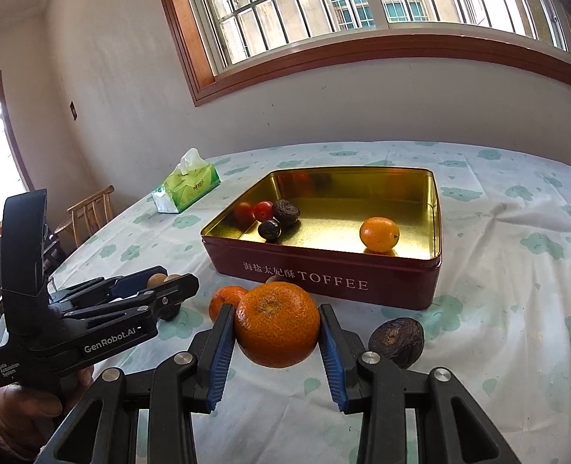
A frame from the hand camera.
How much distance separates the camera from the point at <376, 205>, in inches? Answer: 12.5 inches
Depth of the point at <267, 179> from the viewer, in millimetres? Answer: 366 millimetres
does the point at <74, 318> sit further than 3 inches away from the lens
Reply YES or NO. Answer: YES
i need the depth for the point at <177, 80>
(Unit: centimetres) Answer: 88.3 centimetres
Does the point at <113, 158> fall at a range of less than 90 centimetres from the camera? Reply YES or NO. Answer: NO
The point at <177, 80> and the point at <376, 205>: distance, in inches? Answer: 41.2 inches
